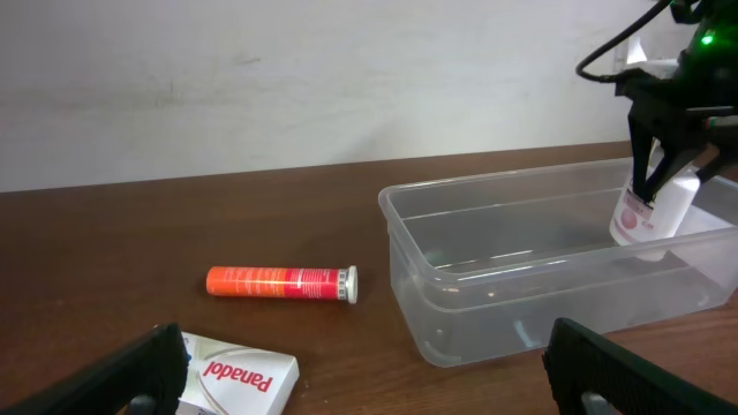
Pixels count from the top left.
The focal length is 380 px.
Question: Which horizontal side of the box at x=490, y=251 does the robot's hand occupy in the photo?
1. right 2. left
Answer: 2.

Question: Straight-line check: does the white cap at x=352, y=280 lie within 0.13 m of the fingertips?
1. Yes 2. No
Answer: 2.

Question: Assess: does a 0.1 m forward motion of the gripper leave the fingertips short of the box at x=490, y=251?
1. No 2. Yes
Answer: 2.

